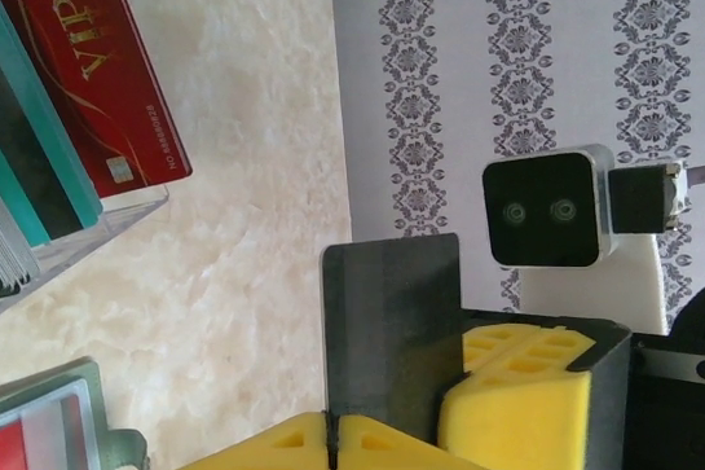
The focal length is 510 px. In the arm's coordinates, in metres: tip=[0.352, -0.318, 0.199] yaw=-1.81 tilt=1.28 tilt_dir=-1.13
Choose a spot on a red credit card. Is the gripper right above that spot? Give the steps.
Red credit card: at (67, 8)
Spot straight below the gripper: left of the image
Offset right in the image: about 0.026 m
Offset up in the image: about 0.139 m
Image right, in the arm's axes = (cos(yaw), sin(yaw)) = (cos(-1.81), sin(-1.81)) = (-0.237, -0.972)
Image up, in the arm's axes = (-sin(yaw), cos(yaw)) = (0.972, -0.237)
Move = offset right * image right + offset up * image up = 0.026 * (-0.237, -0.972) + 0.139 * (0.972, -0.237) = (0.129, -0.058) m
New position = tip + move = (0.352, -0.318) + (0.129, -0.058) = (0.481, -0.376) m
Length of the move = sqrt(0.129^2 + (-0.058)^2) = 0.141 m
Lined up (within 0.02 m)? 0.141 >= 0.02, so no
